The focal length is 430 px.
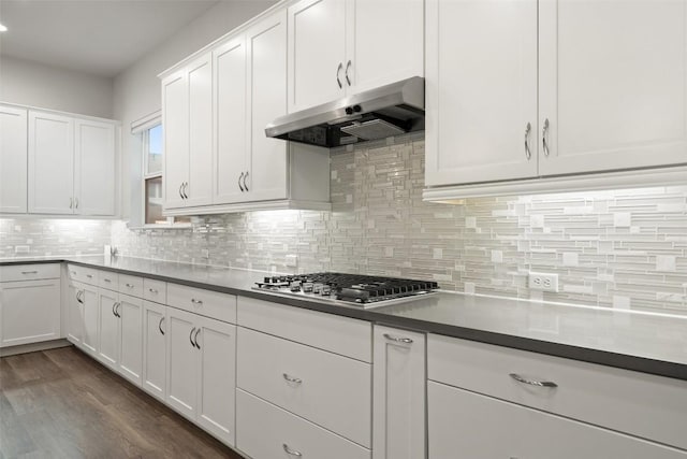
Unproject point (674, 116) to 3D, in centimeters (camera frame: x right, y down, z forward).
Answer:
(93, -32, 121)

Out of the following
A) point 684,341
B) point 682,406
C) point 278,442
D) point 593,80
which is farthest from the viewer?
point 278,442

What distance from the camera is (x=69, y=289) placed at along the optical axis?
4422mm

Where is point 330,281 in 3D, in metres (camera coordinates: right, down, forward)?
(-0.07, 0.26, 2.17)

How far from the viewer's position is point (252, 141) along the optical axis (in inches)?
104

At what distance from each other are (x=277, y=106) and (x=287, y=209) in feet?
1.95

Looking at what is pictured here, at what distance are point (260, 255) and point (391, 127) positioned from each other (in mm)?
1517

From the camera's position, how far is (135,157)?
4.97m

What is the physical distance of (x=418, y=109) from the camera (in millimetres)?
1844

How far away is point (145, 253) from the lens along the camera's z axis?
4.69 metres

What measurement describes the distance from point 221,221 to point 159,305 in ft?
3.00

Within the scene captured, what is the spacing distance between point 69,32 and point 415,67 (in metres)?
3.96

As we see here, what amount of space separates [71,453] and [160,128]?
332 cm

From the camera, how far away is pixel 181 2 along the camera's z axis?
3.63m

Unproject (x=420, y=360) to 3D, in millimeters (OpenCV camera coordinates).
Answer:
(256, 436, 1431)

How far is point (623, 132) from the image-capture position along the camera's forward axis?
1.30 m

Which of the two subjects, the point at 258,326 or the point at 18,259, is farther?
the point at 18,259

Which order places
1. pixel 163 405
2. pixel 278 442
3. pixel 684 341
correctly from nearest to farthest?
pixel 684 341 < pixel 278 442 < pixel 163 405

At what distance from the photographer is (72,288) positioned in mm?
4344

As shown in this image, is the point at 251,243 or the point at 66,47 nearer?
the point at 251,243

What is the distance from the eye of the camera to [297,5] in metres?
2.34

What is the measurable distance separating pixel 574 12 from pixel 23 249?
5574mm

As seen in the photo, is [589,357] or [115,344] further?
[115,344]
